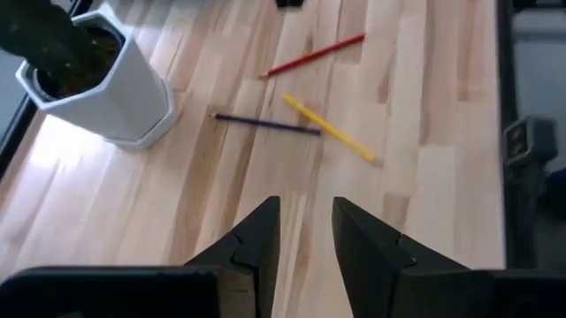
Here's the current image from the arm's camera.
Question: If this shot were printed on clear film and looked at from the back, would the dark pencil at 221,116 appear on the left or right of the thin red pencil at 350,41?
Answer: right

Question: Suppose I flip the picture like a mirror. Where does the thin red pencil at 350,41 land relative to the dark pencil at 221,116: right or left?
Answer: left

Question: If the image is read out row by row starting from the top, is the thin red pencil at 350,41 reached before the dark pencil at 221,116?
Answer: yes

